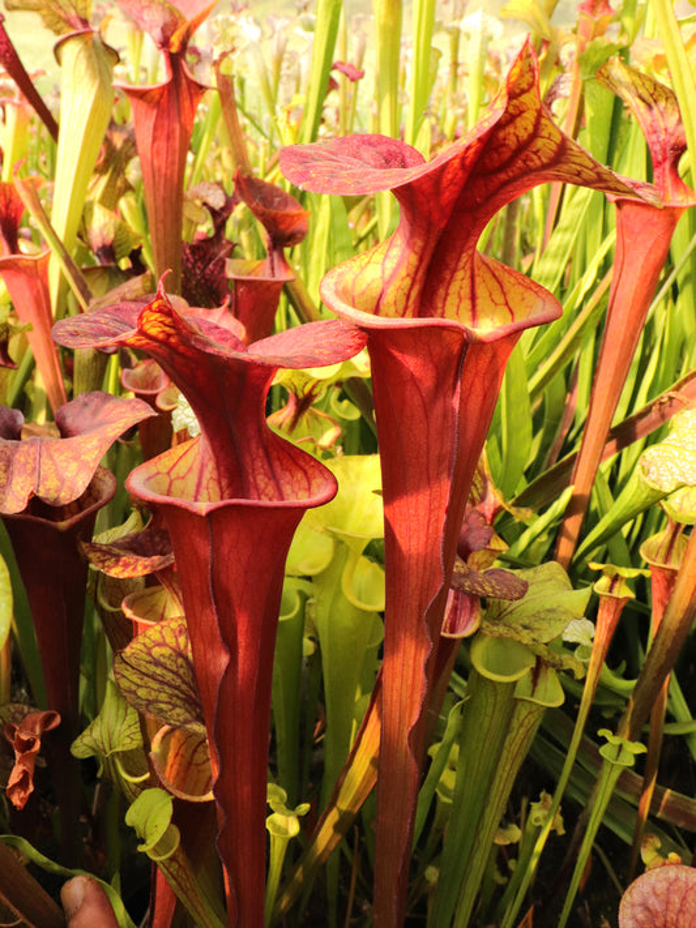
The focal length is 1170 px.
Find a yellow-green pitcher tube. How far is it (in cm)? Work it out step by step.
Location: (77, 136)
Opposite edges: (56, 316), (90, 29)
Size in pixels = sqrt((90 - 56)**2 + (316 - 29)**2) = 289 px
Real size ~ 27.7 cm
Distance from the camera = focal length * real size / size in pixels = 1170 * 27.7 / 289 = 112.1 cm
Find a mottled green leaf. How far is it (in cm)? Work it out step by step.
Location: (161, 675)
Opposite edges: (146, 631), (179, 727)
Size in pixels = sqrt((179 - 146)**2 + (727 - 631)**2) = 102 px
Real size ~ 7.0 cm
Distance from the camera = focal length * real size / size in pixels = 1170 * 7.0 / 102 = 80.3 cm
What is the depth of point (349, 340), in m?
0.68
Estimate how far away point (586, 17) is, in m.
1.20
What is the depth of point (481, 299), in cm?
72.4
